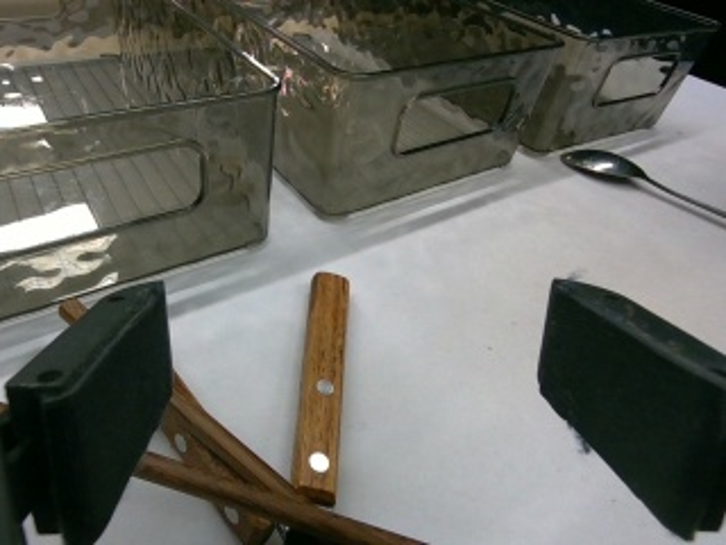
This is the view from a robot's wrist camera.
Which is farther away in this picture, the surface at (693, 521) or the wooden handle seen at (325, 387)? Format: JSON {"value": "wooden handle seen at (325, 387)"}
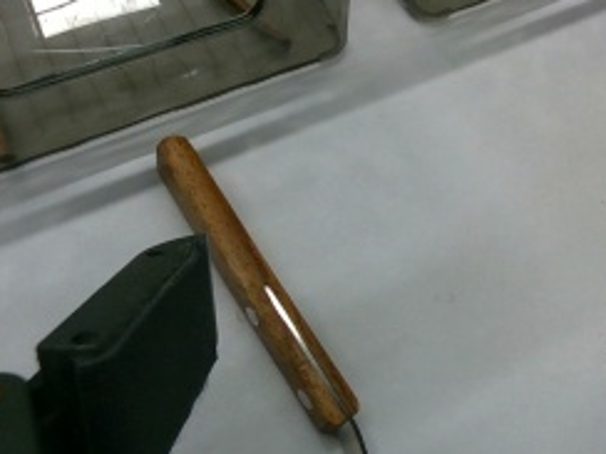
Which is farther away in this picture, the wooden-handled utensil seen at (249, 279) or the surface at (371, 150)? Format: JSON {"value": "surface at (371, 150)"}
